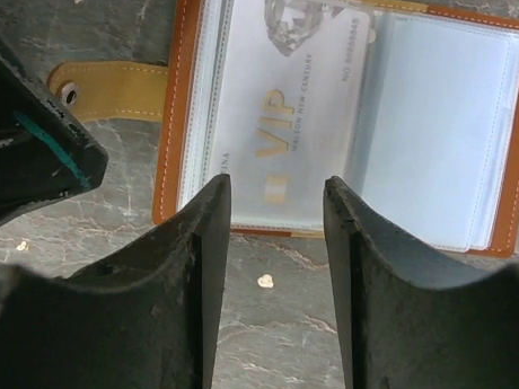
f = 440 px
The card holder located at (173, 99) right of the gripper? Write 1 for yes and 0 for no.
0
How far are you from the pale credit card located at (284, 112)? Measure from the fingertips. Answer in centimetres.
3.5
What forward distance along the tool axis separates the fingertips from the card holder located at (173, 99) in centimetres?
3.7
